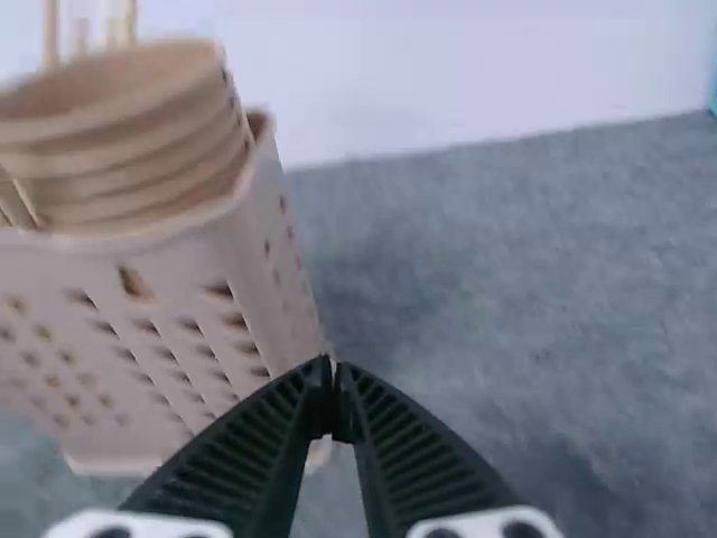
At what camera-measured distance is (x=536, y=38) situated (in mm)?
426

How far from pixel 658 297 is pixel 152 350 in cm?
26.1

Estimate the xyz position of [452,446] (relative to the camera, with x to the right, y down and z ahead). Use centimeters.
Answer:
(1.5, 3.2, 9.2)

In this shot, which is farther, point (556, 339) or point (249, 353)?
point (556, 339)

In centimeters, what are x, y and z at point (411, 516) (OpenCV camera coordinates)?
(0.6, 3.8, 7.8)

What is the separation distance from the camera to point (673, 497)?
21.1 cm

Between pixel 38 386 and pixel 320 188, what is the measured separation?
25.1 cm

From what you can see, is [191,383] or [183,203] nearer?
[183,203]

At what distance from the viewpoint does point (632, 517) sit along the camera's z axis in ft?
0.683

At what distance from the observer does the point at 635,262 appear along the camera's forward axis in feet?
1.001

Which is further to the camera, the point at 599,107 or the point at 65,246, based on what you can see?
the point at 599,107

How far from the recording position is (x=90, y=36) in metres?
0.417

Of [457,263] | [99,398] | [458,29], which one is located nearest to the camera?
[99,398]

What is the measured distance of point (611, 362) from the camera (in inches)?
10.20

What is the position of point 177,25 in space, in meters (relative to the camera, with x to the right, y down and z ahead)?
(-0.155, -0.197, 0.410)

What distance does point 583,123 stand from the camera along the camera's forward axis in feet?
1.510

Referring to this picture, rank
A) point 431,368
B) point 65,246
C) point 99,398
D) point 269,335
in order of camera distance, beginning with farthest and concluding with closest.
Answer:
point 431,368 > point 99,398 > point 269,335 > point 65,246

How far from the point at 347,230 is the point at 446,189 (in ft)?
0.271

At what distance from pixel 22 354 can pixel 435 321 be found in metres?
0.200

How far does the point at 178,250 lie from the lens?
5.99 inches

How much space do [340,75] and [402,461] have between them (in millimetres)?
405

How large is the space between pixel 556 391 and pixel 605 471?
0.042 m

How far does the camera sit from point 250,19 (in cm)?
40.8
